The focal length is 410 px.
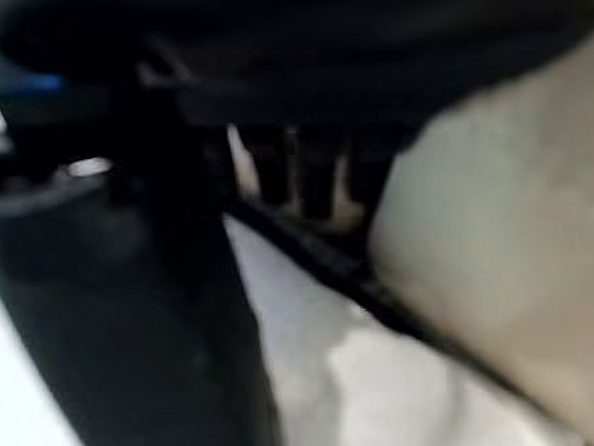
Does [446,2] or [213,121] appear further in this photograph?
[213,121]

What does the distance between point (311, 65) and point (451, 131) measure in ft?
0.178

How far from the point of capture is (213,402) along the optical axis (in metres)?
0.079

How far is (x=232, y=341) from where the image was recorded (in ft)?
0.255

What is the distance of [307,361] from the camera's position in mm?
135

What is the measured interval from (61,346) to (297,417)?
0.263 ft

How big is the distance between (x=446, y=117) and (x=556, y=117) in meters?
0.023

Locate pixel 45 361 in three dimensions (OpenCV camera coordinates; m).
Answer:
(-0.041, 0.023, 0.069)

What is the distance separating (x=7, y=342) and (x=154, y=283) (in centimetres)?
7.9

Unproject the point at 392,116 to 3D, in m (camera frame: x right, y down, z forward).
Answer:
(0.016, -0.018, 0.069)

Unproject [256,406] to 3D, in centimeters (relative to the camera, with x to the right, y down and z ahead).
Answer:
(-0.8, 3.8, 8.7)

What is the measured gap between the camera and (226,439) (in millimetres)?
84

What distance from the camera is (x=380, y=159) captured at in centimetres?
10.6

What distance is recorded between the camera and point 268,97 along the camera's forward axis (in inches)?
2.46

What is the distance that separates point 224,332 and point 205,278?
0.012 m

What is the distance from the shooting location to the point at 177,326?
69 millimetres

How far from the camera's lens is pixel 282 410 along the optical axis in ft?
0.385

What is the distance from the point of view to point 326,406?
0.409 feet

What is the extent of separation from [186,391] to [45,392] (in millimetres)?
24
